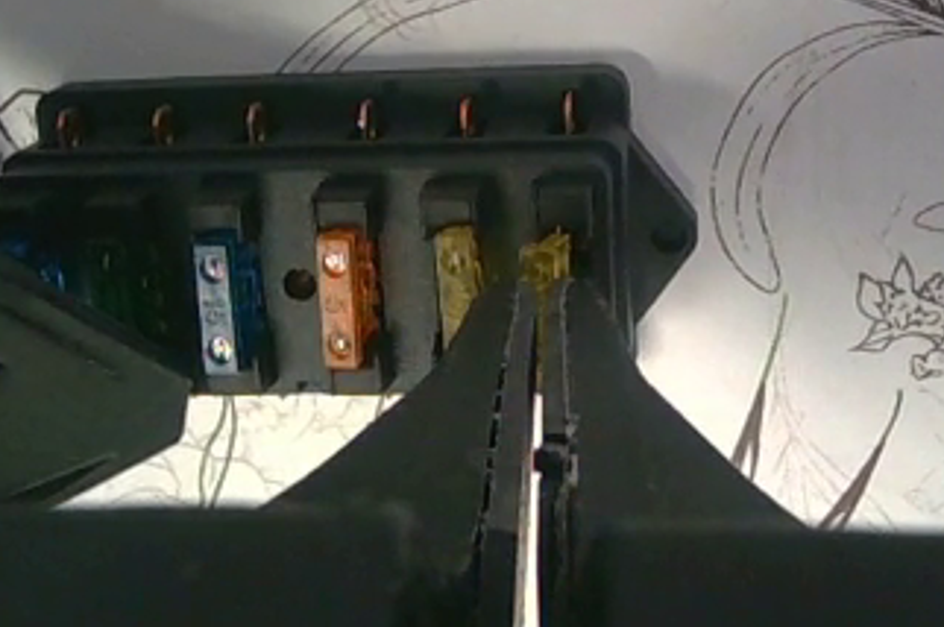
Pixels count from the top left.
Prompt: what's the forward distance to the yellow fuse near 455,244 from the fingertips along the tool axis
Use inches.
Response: 0.5 inches

